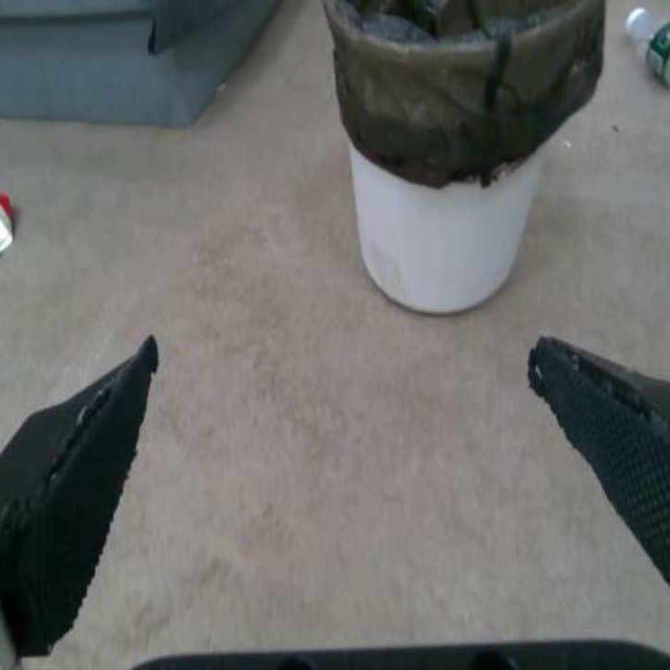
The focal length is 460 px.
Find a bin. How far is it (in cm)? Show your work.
Pixel: (442, 234)
Edges: (357, 229), (524, 231)
Size in pixels = sqrt((524 - 357)^2 + (231 - 229)^2) = 167 px
True size ≈ 19.6 cm
Depth = focal length * true size / size in pixels = 460 * 19.6 / 167 = 54.0 cm
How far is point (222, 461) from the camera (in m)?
0.51
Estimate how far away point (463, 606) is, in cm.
39.6
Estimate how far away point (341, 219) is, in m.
0.71
